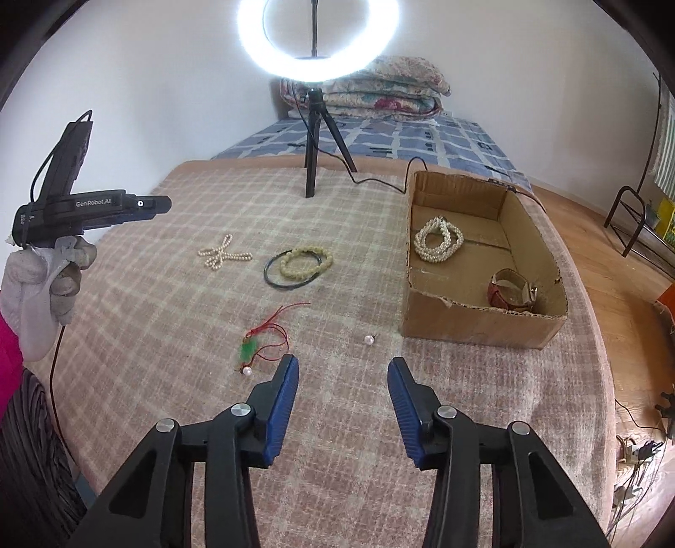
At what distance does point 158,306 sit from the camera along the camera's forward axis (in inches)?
10.95

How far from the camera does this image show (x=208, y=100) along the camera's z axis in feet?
1.993

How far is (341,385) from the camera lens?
0.698ft

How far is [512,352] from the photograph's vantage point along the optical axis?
21.8 cm

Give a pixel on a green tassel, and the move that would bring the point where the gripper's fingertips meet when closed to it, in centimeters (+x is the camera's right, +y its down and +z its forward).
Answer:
(248, 349), offset (-8.9, 1.8, 10.9)

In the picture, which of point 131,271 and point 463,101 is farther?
point 463,101

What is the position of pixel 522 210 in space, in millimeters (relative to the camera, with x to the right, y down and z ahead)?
(259, -117, 287)

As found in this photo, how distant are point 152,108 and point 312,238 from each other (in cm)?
64.4

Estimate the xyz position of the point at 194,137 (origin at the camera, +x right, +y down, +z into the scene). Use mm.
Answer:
(-466, -502, 630)

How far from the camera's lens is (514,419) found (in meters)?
0.174

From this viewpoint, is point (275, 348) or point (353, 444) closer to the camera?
point (353, 444)

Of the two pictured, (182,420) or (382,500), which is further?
(182,420)

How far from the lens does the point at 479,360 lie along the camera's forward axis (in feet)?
0.710

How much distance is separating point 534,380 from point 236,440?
0.265 metres

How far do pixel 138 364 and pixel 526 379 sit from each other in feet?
1.360

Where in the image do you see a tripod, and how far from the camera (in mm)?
[314,139], 397 mm

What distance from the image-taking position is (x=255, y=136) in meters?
0.864

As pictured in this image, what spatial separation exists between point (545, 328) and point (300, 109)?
123.9cm

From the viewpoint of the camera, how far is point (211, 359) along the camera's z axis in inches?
9.07
